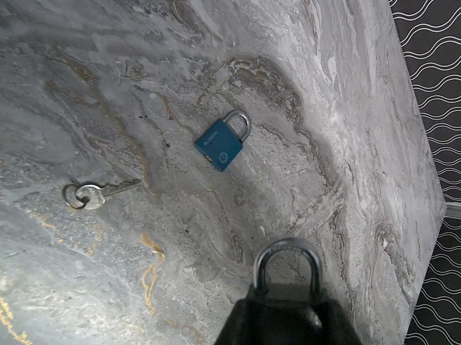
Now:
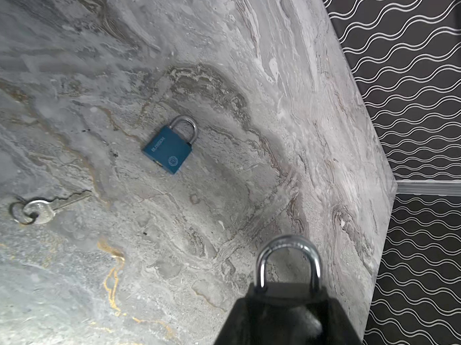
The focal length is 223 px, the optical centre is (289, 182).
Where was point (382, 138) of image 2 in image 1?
[435, 154]
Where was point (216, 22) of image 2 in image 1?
[280, 14]
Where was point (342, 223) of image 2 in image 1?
[384, 243]
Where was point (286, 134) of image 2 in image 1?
[337, 140]
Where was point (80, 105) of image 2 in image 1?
[141, 90]
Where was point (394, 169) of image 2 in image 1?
[444, 190]
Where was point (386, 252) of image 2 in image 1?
[427, 281]
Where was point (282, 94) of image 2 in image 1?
[337, 96]
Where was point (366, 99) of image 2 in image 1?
[422, 109]
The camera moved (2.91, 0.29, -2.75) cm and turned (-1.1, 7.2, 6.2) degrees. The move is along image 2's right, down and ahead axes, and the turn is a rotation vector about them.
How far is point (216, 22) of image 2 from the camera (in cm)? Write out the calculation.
Match in image 1: (280, 14)
Lens distortion: small, but non-square pixels can throw off triangulation
Depth ≈ 28.9 cm
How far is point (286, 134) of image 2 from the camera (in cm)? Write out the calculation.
Match in image 1: (337, 140)
Lens distortion: small
Without the rotation = (337, 140) rotated by (1.1, -7.2, -6.2) degrees = (304, 133)
Disparity in x = 304 − 286 = 18 px
Pixels from centre = 304 − 289 = 15 px
Depth = (focal length × move right − pixels from centre × move ahead) / disparity = (223 × 2.91 − 15 × (-2.75)) / 18 = (648.93 − (-41.25)) / 18 = 690.18 / 18 = 38.3 cm
